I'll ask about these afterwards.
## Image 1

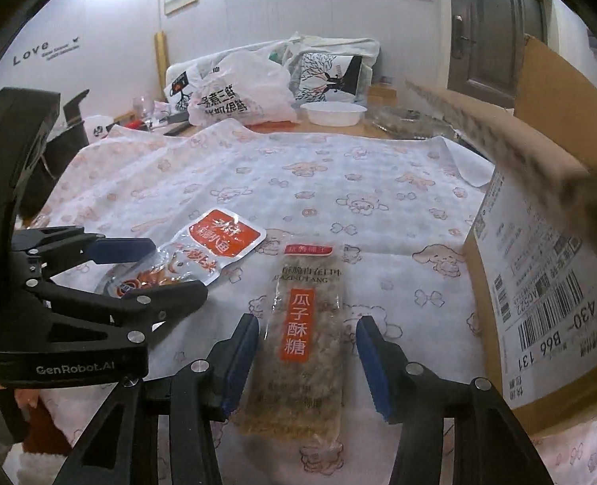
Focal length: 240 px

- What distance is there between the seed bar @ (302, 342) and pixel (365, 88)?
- 159.7 cm
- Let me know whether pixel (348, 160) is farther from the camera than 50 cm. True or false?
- false
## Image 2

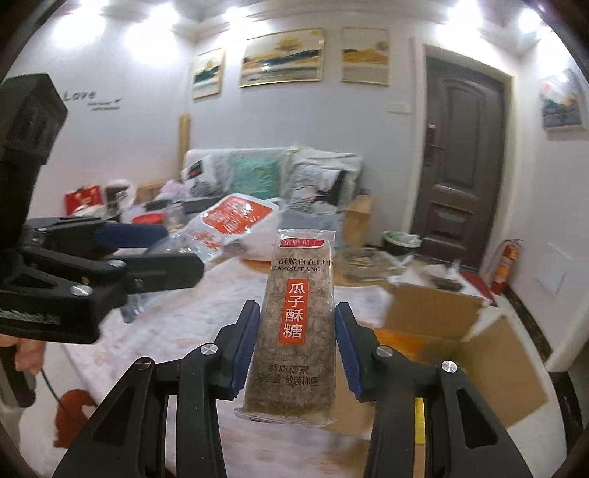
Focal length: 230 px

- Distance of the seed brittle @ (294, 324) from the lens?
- 11.7 cm
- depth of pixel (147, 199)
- 177.3 cm
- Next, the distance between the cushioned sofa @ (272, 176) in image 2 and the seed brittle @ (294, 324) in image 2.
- 176.4 cm
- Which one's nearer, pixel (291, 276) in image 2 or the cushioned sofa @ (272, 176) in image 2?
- pixel (291, 276) in image 2
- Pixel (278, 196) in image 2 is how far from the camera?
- 182.9 cm
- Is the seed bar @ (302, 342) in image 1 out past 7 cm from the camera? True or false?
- true
